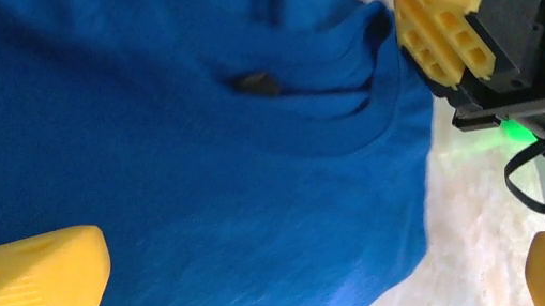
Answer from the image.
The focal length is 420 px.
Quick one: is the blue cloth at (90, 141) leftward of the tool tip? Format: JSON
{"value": true}

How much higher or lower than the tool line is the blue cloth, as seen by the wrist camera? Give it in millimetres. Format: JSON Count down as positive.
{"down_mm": -9}

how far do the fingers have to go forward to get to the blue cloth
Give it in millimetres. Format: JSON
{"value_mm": 30}

